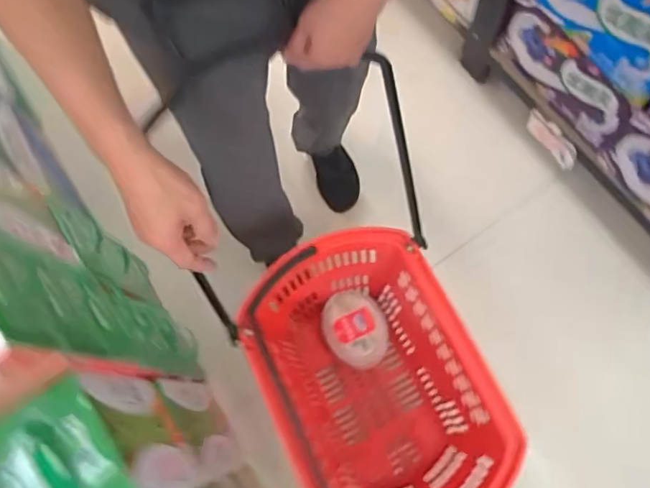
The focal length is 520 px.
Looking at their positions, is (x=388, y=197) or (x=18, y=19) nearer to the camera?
(x=18, y=19)

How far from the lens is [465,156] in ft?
4.237

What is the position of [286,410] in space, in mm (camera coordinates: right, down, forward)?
(-52, 241, 797)

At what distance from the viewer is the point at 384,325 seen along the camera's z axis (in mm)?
1060

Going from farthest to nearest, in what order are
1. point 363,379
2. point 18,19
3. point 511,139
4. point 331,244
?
point 511,139
point 363,379
point 331,244
point 18,19

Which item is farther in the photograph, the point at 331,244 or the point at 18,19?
the point at 331,244

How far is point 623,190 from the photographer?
1064 mm

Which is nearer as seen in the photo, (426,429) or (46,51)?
(46,51)

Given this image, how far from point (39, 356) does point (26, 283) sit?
0.086m

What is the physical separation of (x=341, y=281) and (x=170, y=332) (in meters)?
0.340

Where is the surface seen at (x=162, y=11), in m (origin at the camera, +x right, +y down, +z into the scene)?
(-0.168, -0.245, 0.544)

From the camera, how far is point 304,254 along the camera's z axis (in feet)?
2.863

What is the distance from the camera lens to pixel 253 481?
1098 mm

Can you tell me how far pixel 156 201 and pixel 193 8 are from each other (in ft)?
0.757

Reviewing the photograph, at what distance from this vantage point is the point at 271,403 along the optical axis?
0.802 m

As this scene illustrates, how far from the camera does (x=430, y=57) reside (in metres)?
1.319

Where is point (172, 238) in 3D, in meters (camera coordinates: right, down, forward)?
(-0.138, -0.007, 0.495)

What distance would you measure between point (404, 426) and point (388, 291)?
27.9 centimetres

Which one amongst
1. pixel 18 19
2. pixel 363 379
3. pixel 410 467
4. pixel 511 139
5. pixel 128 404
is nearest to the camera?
pixel 18 19

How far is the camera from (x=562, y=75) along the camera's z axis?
105.4 centimetres

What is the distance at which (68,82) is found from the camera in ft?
1.379

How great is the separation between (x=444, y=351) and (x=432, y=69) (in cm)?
77.3

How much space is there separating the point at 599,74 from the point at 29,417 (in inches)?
41.97
